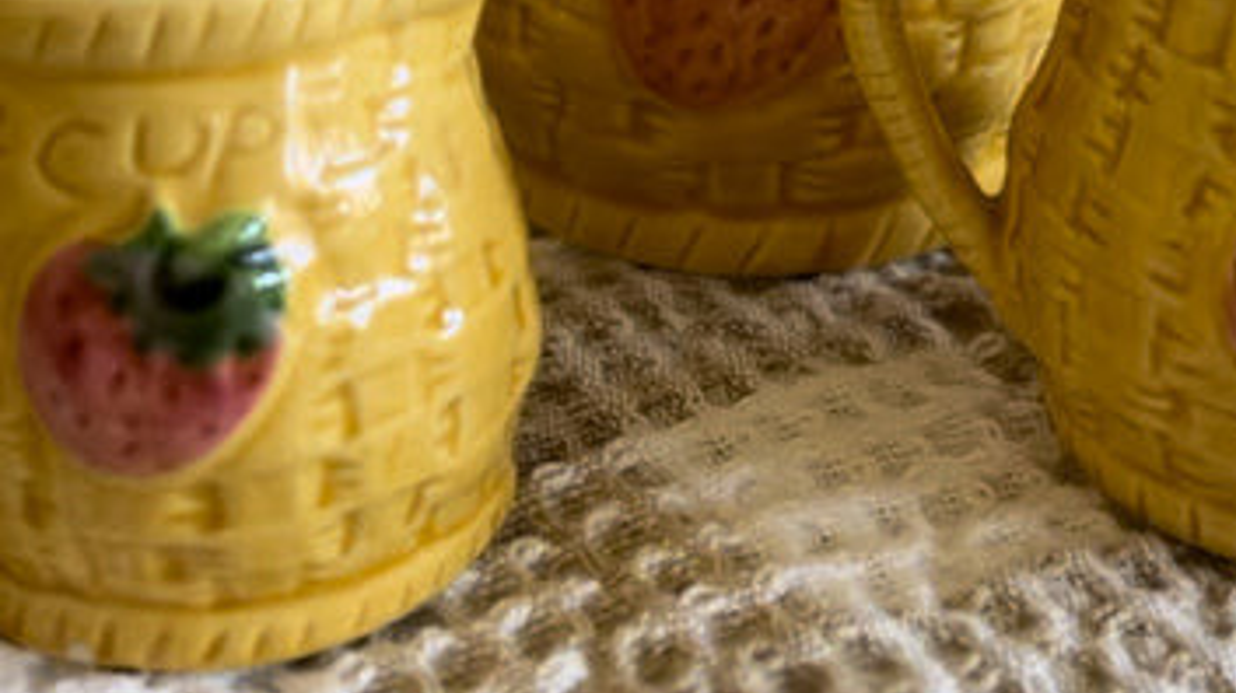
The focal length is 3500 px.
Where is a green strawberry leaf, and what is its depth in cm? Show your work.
Pixel: (194, 285)
Edge pixels: (89, 274), (285, 299)
Size in the image = √((285 - 89)² + (299 - 274)²) = 198 px
Actual size ≈ 1.8 cm
Depth = focal length × actual size / size in the image = 3500 × 1.8 / 198 = 31.8 cm
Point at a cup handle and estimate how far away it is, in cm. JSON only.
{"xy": [898, 61], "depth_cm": 36.2}
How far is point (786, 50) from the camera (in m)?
0.38
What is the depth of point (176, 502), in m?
0.32
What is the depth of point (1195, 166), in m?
0.34
